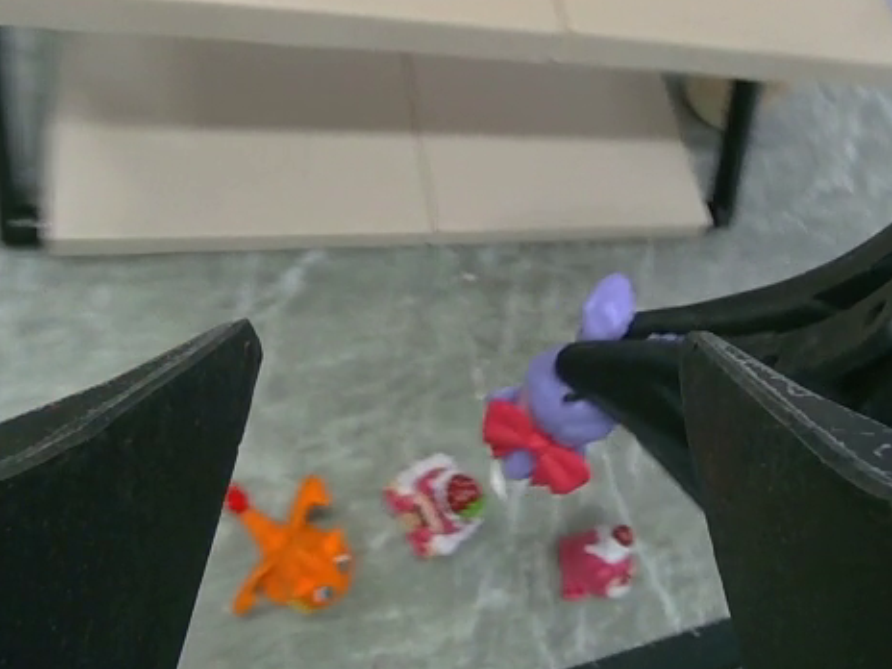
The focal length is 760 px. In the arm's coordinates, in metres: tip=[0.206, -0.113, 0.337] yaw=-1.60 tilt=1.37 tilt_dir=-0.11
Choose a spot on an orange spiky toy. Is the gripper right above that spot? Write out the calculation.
Orange spiky toy: at (302, 573)
Spot straight below the gripper: (268, 525)
Error right in the image: about 0.015 m
Error up in the image: about -0.027 m
Image right, in the arm's axes = (cos(yaw), sin(yaw)) = (cos(-1.60), sin(-1.60)) = (-0.029, -1.000)
Image up, in the arm's axes = (-sin(yaw), cos(yaw)) = (1.000, -0.029)
Move = error right * image right + error up * image up = 0.015 * (-0.029, -1.000) + (-0.027) * (1.000, -0.029) = (-0.027, -0.014) m
Target = tip + move = (0.206, -0.113) + (-0.027, -0.014) = (0.179, -0.127) m
Length of the move = sqrt((-0.027)^2 + (-0.014)^2) = 0.030 m
Lined up (within 0.02 m)? 0.030 >= 0.02, so no
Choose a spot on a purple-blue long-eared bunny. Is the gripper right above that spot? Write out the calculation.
Purple-blue long-eared bunny: at (568, 421)
Spot straight below the gripper: (268, 525)
Error right in the image: about 0.069 m
Error up in the image: about 0.012 m
Image right, in the arm's axes = (cos(yaw), sin(yaw)) = (cos(-1.60), sin(-1.60)) = (-0.029, -1.000)
Image up, in the arm's axes = (-sin(yaw), cos(yaw)) = (1.000, -0.029)
Move = error right * image right + error up * image up = 0.069 * (-0.029, -1.000) + 0.012 * (1.000, -0.029) = (0.010, -0.069) m
Target = tip + move = (0.206, -0.113) + (0.010, -0.069) = (0.216, -0.182) m
Length of the move = sqrt(0.010^2 + (-0.069)^2) = 0.070 m
Lined up (within 0.02 m)? 0.070 >= 0.02, so no
